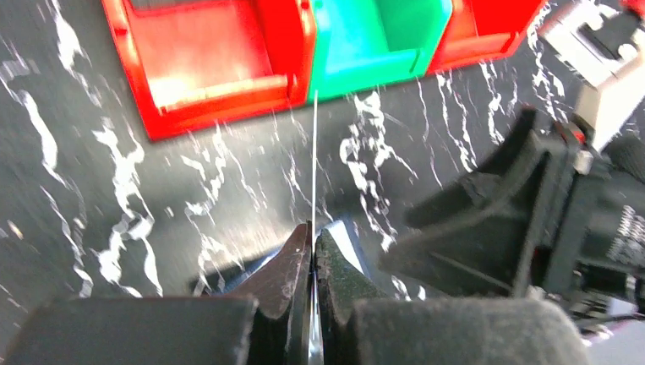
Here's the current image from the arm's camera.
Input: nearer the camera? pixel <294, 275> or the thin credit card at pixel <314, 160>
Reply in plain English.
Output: The nearer to the camera, of pixel <294, 275> and the thin credit card at pixel <314, 160>, is pixel <294, 275>.
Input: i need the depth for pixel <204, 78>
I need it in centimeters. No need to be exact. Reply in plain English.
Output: The estimated depth of pixel <204, 78> from the camera is 29cm.
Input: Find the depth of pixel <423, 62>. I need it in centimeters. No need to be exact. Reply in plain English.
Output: In this image, the depth of pixel <423, 62> is roughly 33cm.
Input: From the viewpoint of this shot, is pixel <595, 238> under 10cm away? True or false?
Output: False
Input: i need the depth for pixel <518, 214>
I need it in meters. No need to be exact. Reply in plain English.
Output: Pixel <518, 214> lies at roughly 0.18m from the camera.
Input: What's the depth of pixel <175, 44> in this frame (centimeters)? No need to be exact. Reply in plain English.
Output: The z-distance from the camera to pixel <175, 44> is 28cm.
